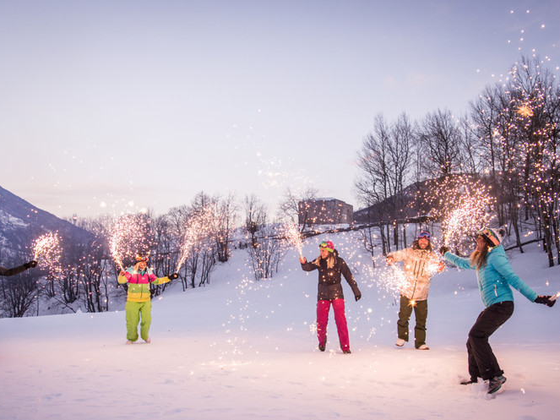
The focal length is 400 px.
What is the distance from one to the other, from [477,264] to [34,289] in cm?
5909

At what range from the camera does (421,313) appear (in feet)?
26.4

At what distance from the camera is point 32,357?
23.9ft

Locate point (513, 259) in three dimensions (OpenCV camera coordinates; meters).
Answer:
(16.84, 3.59, 28.95)

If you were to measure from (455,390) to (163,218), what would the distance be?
5743cm

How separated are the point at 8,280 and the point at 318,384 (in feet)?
199

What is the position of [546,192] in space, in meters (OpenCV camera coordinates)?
(16.80, -1.11, 25.32)

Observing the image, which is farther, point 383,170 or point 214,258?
point 214,258

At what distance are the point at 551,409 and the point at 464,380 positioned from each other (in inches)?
48.0

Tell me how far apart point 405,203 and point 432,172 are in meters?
3.86

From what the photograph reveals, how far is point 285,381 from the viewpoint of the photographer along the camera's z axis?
17.4ft

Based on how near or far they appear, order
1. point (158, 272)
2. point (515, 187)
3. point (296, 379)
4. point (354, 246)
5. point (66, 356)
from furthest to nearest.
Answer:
point (158, 272) → point (354, 246) → point (515, 187) → point (66, 356) → point (296, 379)

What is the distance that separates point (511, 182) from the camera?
3061 centimetres

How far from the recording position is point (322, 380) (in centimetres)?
536

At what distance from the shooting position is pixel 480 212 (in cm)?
3407

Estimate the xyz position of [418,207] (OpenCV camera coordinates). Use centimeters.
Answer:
(1265, -22, 3667)

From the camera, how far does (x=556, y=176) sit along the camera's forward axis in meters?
25.1

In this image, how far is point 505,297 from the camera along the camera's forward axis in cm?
507

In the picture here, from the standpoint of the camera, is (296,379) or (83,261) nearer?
(296,379)

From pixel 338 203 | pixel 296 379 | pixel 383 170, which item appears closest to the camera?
pixel 296 379

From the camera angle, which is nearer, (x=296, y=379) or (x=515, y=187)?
(x=296, y=379)

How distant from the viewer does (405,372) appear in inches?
228

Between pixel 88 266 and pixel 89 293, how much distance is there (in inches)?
143
